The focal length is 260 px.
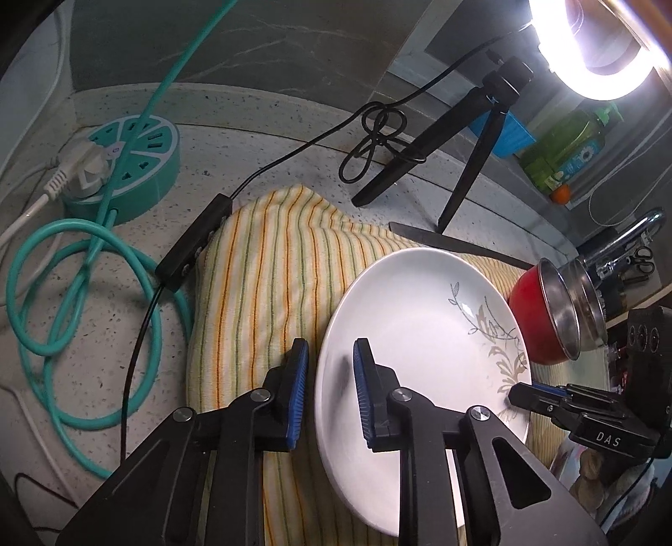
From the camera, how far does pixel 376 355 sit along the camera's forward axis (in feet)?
0.464

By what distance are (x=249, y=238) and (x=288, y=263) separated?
0.089ft

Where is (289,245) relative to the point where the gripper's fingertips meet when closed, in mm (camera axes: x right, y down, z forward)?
(-25, -55, 25)

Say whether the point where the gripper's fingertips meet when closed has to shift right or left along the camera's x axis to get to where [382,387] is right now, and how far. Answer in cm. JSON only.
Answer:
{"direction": "right", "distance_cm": 1.8}

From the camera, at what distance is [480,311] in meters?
0.178

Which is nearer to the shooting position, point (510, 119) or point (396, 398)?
point (396, 398)

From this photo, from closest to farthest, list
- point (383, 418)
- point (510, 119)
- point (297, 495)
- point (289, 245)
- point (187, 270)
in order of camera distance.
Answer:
point (383, 418) < point (297, 495) < point (187, 270) < point (289, 245) < point (510, 119)

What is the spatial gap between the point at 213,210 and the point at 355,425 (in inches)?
5.82

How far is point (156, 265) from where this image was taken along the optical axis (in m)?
0.142

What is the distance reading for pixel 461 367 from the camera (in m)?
0.165

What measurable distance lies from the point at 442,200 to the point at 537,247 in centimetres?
33.1

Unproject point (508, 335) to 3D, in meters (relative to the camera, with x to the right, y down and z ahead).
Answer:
(0.144, 0.046, 0.170)

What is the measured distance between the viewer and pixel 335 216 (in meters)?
0.193

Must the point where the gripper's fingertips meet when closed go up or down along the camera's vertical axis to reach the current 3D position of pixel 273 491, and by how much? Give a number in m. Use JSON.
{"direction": "down", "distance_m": 0.066}

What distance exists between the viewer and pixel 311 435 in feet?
0.361

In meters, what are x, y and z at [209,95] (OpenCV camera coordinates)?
(-0.122, -0.184, 0.188)

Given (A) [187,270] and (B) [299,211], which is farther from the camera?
(B) [299,211]

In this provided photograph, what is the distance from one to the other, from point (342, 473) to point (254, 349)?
7.1cm

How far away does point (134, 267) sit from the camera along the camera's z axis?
11.5 cm

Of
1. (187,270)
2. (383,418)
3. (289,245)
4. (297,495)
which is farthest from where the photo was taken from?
(289,245)

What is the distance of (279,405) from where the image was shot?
7.5cm

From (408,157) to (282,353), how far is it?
0.587 ft

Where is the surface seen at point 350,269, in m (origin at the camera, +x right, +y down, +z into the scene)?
(0.013, -0.006, 0.166)

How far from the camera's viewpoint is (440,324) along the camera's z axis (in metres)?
0.171

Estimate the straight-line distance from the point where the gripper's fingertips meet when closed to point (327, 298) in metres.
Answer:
0.029

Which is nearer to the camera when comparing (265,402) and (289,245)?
(265,402)

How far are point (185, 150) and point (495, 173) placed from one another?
0.415m
